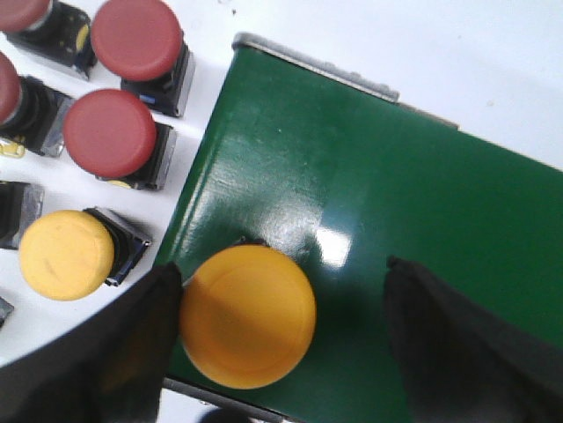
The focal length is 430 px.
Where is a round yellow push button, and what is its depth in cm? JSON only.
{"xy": [246, 327], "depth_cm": 12.3}
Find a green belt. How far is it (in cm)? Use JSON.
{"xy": [422, 229], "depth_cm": 20.3}
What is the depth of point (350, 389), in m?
0.20
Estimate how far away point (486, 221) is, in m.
0.21
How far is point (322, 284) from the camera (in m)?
0.20
